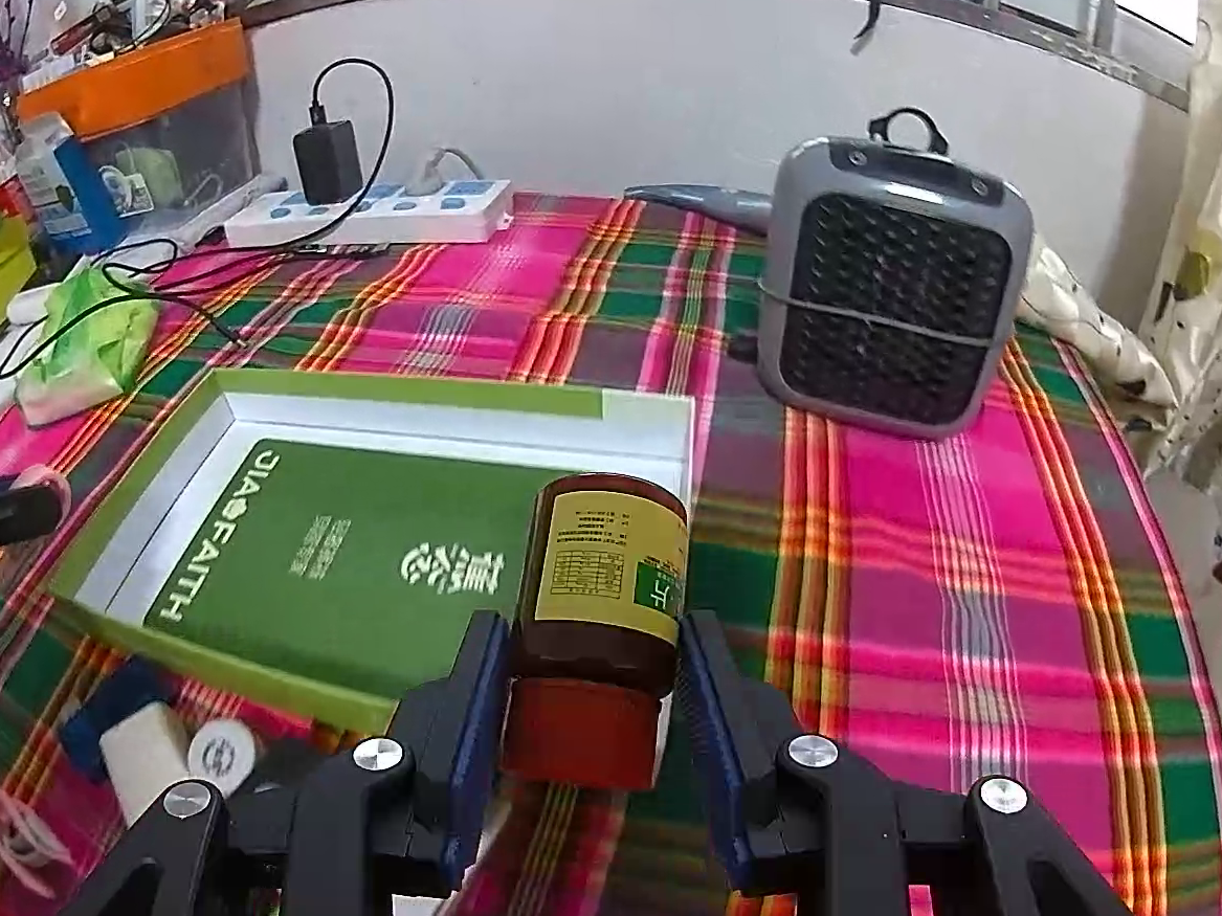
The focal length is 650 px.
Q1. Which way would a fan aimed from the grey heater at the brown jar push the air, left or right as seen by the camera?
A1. left

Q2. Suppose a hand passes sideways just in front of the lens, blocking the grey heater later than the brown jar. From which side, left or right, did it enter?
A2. left

